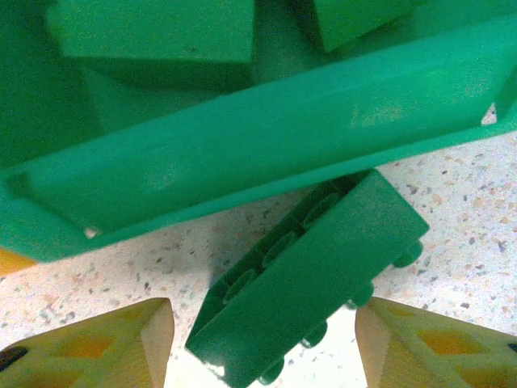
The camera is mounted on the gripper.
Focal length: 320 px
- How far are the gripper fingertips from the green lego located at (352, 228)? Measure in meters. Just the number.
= 0.040
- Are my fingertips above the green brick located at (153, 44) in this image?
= no
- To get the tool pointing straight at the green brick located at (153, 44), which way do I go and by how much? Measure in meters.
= 0.022 left; 0.072 up
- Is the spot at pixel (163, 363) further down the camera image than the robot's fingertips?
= yes
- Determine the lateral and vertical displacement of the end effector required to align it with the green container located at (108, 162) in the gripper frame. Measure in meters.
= 0.028 left; 0.053 up
